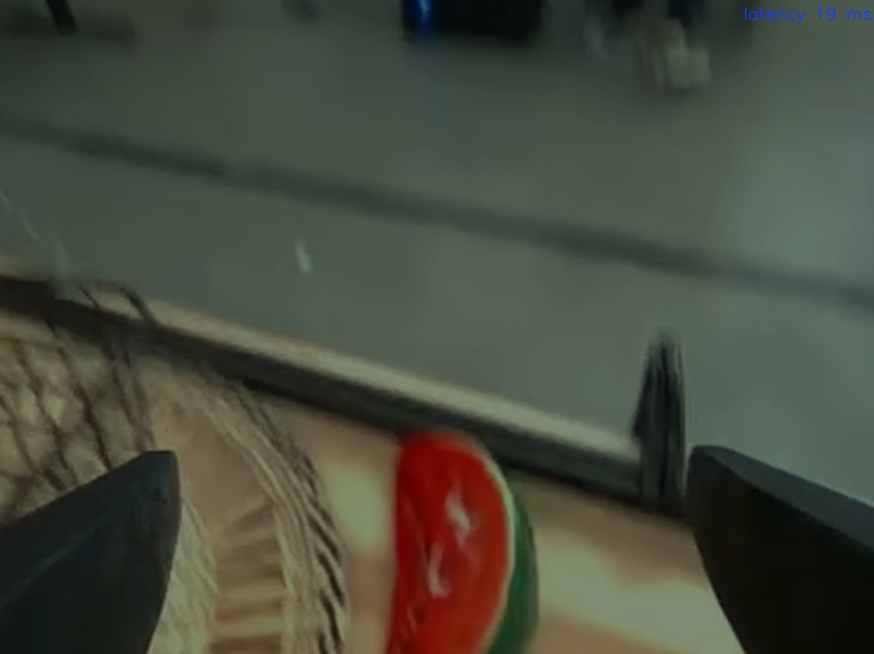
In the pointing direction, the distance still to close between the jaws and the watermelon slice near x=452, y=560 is 18 centimetres.
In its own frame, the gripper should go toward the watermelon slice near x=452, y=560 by 2 centimetres to the right and 14 centimetres down.
